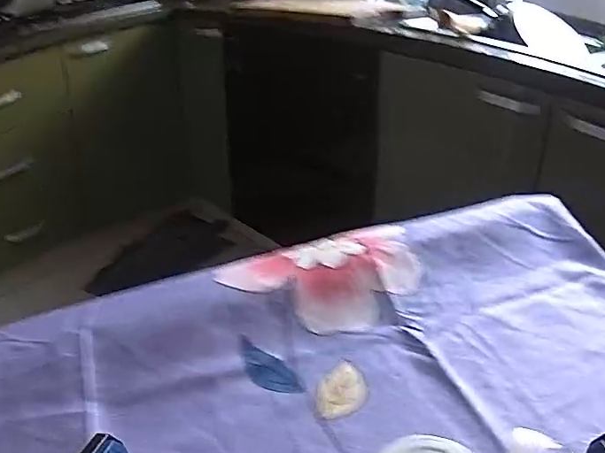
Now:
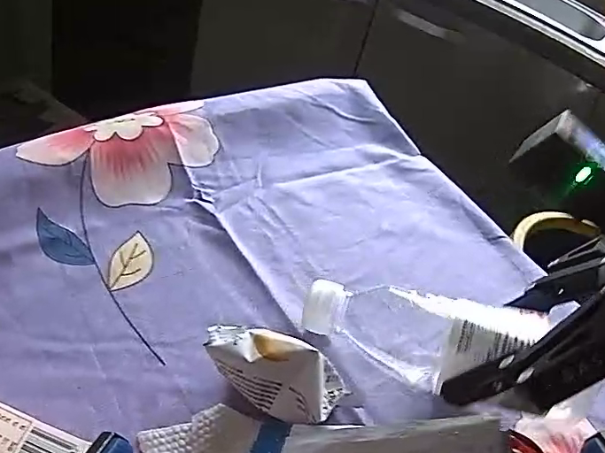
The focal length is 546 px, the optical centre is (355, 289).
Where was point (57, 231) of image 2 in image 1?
[263, 358]
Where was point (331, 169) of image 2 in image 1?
[533, 290]
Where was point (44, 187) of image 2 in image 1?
[247, 313]
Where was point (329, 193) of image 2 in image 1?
[534, 316]
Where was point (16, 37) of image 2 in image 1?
[192, 158]
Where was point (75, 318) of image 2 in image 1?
[285, 446]
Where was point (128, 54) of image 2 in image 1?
[308, 175]
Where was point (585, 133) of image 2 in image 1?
moved
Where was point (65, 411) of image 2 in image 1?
out of view
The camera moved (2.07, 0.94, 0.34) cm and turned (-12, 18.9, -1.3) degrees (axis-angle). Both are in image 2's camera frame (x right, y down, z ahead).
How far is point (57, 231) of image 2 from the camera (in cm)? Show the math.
Match in image 1: (263, 358)
Lens distortion: too large to triangulate
Depth ≈ 33.1 cm
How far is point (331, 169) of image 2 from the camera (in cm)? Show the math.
Match in image 1: (533, 290)
Lens distortion: too large to triangulate
Depth ≈ 46.0 cm
